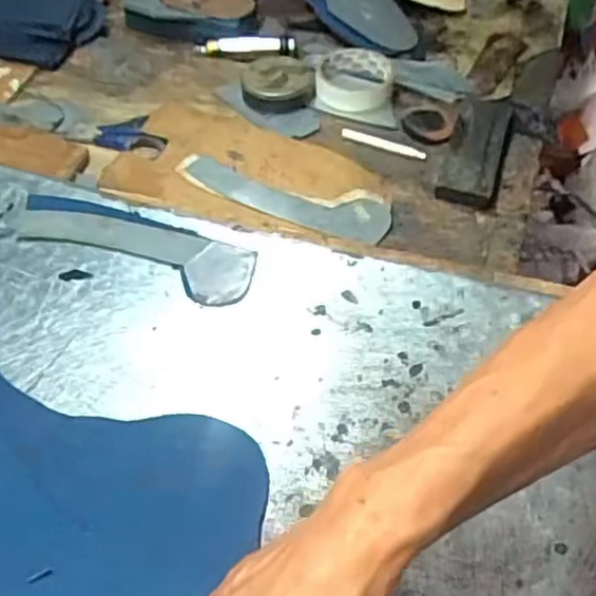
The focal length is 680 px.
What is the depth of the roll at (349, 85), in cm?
74.3
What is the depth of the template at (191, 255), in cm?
59.8
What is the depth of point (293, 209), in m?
0.64
